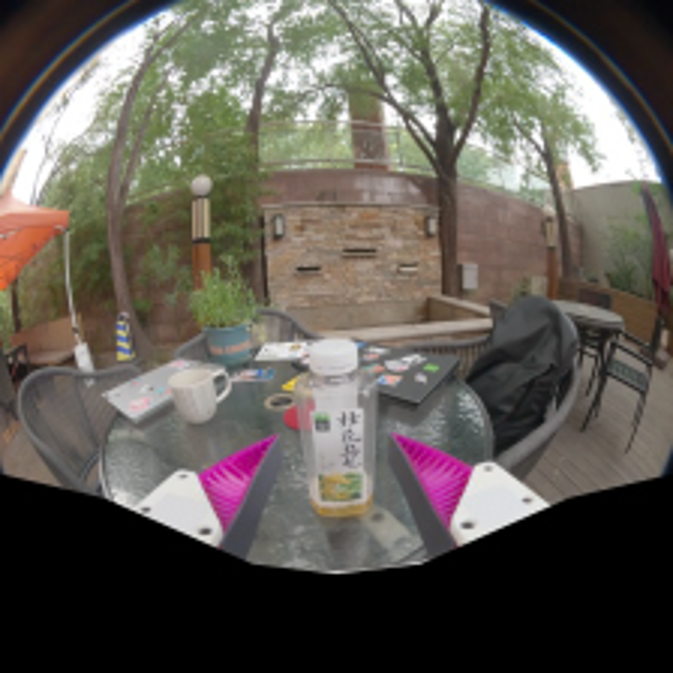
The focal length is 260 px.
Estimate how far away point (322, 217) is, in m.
3.335
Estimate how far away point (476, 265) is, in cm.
394.9
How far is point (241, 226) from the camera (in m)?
2.686
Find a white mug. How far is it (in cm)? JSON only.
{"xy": [199, 392], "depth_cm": 40.1}
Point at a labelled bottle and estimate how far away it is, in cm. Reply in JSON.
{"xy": [338, 446], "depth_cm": 21.0}
